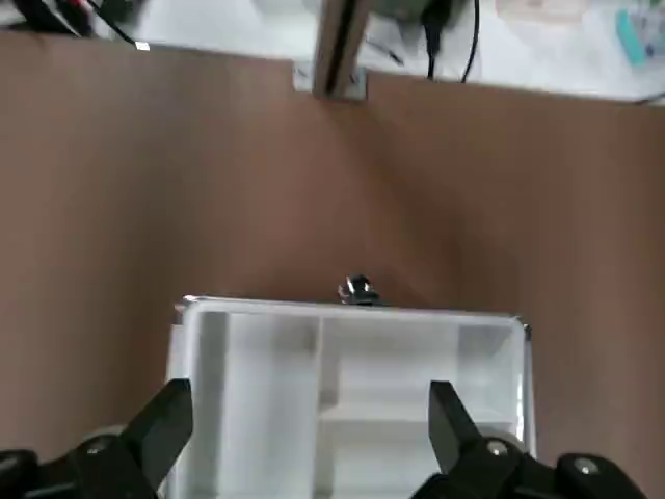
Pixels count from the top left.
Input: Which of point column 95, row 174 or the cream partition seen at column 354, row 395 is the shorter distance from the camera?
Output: cream partition seen at column 354, row 395
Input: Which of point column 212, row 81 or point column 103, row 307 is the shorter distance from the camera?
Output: point column 103, row 307
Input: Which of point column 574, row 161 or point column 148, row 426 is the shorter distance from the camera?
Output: point column 148, row 426
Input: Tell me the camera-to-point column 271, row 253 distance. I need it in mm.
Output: 408
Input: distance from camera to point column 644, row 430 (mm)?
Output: 433
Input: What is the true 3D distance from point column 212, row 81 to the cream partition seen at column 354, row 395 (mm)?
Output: 352
